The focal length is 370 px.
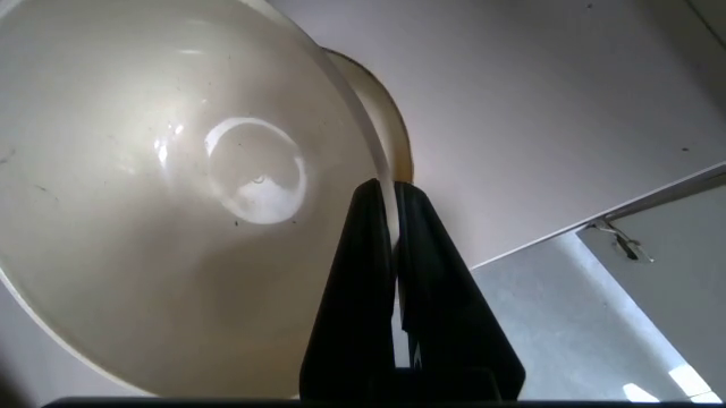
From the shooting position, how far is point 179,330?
165 mm

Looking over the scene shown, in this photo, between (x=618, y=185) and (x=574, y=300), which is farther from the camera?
(x=574, y=300)

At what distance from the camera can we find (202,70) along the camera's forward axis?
6.25 inches

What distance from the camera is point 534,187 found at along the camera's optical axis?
0.578 feet

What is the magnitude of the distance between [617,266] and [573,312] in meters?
0.16

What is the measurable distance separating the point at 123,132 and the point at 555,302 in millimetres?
578

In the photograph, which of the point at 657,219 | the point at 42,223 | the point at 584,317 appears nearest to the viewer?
the point at 42,223

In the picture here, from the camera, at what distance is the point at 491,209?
7.12 inches

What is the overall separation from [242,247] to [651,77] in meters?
0.20

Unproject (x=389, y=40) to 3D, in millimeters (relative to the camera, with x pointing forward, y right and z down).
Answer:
(189, 14, -82)

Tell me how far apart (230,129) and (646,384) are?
2.020 ft

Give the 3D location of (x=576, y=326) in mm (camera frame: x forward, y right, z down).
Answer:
(535, 311, 182)

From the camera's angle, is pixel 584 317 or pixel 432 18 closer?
pixel 432 18

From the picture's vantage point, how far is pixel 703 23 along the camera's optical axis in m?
0.16

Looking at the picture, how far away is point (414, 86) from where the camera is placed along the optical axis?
187mm

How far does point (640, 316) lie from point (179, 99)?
24.41 inches

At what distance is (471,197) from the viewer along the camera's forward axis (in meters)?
0.18

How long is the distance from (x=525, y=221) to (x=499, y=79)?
69 millimetres

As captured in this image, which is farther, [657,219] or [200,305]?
[657,219]

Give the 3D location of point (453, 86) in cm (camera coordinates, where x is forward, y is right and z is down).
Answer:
(18.3, 4.5, -5.7)

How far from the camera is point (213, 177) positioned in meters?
0.19

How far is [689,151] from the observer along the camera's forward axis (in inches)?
6.34

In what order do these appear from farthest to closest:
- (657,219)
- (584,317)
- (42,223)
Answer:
(584,317) → (657,219) → (42,223)
